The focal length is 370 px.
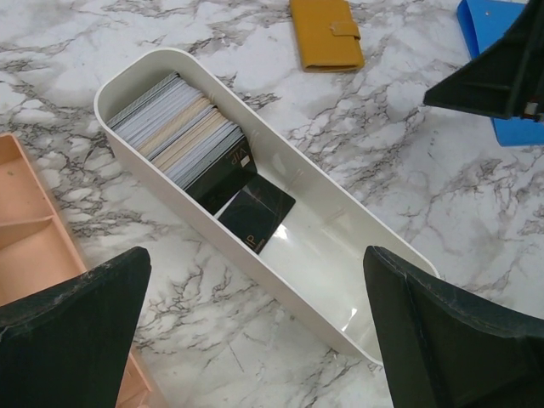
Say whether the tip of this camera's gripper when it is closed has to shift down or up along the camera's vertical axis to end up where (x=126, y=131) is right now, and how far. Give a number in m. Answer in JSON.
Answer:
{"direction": "up", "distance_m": 0.084}

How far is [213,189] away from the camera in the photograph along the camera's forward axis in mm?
348

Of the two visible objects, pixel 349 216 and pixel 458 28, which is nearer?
pixel 349 216

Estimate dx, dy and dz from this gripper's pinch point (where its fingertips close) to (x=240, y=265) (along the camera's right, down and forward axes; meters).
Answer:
(-0.025, 0.038, 0.199)

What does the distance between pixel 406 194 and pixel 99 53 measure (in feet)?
1.235

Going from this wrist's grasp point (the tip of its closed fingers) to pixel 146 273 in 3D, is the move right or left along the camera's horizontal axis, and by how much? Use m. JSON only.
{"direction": "left", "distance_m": 0.044}

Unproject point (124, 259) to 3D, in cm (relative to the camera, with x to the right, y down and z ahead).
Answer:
(-5.0, 1.9, 12.5)

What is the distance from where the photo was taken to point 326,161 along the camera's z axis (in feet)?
1.379

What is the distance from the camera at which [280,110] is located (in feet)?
1.398

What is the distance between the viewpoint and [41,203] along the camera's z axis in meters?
0.335

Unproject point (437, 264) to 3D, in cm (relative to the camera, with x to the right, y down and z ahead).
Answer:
(18.8, 6.9, 41.3)

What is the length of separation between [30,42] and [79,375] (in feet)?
1.346

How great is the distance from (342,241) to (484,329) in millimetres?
327

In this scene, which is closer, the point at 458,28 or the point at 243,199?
the point at 243,199

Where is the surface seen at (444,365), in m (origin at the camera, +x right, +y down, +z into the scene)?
(0.039, 0.037, 0.082)

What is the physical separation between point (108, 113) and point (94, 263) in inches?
5.30

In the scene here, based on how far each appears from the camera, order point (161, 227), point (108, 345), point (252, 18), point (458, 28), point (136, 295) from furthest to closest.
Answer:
point (458, 28)
point (252, 18)
point (161, 227)
point (136, 295)
point (108, 345)

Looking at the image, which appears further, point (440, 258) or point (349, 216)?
point (440, 258)

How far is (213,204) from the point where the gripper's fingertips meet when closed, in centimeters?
21.7

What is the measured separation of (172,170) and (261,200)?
0.100 m

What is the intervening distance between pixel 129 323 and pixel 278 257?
0.834ft

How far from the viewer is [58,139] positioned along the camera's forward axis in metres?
0.359

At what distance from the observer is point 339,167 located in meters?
0.422

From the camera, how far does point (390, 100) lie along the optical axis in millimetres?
468

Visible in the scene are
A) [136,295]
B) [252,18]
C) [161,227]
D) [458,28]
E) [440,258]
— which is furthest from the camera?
[458,28]

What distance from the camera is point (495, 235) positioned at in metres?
0.444

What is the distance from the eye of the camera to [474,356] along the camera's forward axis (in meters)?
0.070
